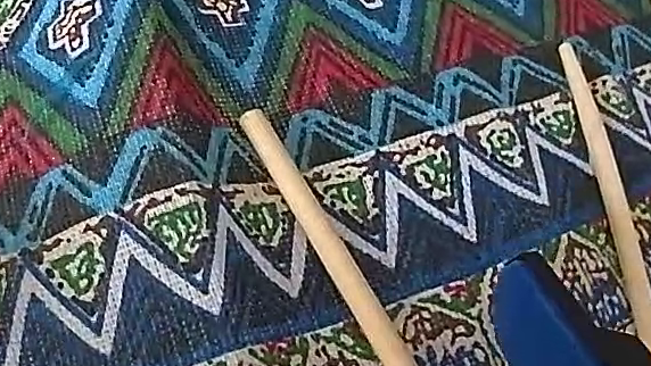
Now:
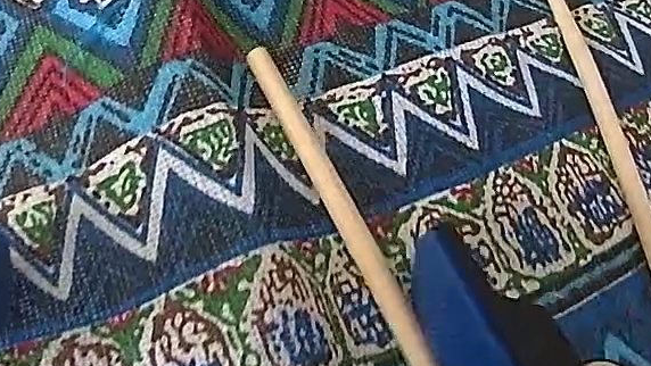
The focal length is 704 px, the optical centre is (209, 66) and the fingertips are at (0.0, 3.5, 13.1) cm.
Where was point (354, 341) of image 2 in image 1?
out of view
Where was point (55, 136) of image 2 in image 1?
[10, 202]
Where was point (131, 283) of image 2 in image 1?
out of view
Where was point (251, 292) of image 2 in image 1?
out of view
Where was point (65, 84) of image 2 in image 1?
[25, 142]
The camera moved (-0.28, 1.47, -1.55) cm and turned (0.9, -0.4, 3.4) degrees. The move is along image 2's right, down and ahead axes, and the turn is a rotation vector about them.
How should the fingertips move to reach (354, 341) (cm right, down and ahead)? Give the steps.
In image 1: out of view, so can't triangulate
Depth ≈ 11.4 cm
Right of the camera ≈ 2.5 cm
Down from the camera ≈ 4.8 cm
From the fingertips = (right, down, depth) − fingertips = (2.5, 4.8, 11.4) − (0.0, 3.5, 13.1) = (2.5, 1.3, -1.7) cm
Between the fingers? maybe
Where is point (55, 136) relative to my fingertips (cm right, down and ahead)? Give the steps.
In image 1: (10, 202)
Lens distortion: small
Without the rotation = (10, 202) rotated by (-0.9, 0.4, -3.4) degrees = (23, 225)
Disparity in y = 225 − 136 = 89 px
Pixels from centre = 225 − 66 = 159 px
Depth = (focal length × move down − pixels from centre × move ahead) / disparity = (704 × 1.47 − 159 × (-1.55)) / 89 = (1034.88 − (-246.45)) / 89 = 1281.33 / 89 = 14.4 cm
Right of the camera = (x − centre x) × depth / focal length = (55 − 209) × 14.4 / 704 = -3.1 cm
Down from the camera = (y − centre y) × depth / focal length = (136 − 66) × 14.4 / 704 = 1.4 cm
From the fingertips = (right, down, depth) − fingertips = (-3.1, 1.4, 14.4) − (0.0, 3.5, 13.1) = (-3.1, -2.1, 1.3) cm
Between the fingers? no
